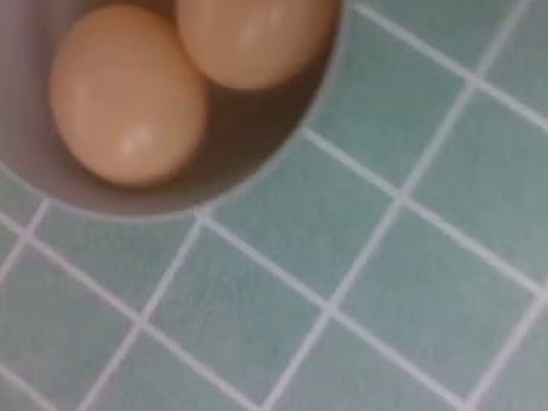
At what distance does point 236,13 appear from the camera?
240 mm

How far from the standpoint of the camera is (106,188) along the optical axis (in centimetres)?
26.5

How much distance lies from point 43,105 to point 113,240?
52 mm

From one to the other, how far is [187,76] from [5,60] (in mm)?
58

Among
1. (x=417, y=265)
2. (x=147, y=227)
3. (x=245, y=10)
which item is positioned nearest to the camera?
(x=245, y=10)

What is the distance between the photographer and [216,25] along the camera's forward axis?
24.3 cm

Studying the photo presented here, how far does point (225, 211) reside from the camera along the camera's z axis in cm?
29.3

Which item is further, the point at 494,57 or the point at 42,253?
the point at 42,253

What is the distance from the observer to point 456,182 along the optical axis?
0.267 m

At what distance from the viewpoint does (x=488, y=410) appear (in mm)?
268

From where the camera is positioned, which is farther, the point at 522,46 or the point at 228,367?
the point at 228,367

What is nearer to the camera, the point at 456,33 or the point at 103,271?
the point at 456,33

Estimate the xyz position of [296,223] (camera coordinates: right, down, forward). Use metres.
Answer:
(0.007, 0.006, 0.285)

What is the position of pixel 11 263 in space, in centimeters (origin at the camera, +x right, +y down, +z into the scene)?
(-8.8, 1.9, 32.2)

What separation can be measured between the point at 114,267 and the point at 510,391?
13.1 centimetres

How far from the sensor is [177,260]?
30.0 centimetres

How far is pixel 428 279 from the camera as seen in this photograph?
0.272 m

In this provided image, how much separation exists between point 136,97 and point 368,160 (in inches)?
2.79

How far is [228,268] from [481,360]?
82 millimetres

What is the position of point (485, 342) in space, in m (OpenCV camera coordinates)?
(0.061, 0.039, 0.267)

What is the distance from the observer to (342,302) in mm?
281

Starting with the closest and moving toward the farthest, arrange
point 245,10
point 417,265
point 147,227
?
point 245,10
point 417,265
point 147,227
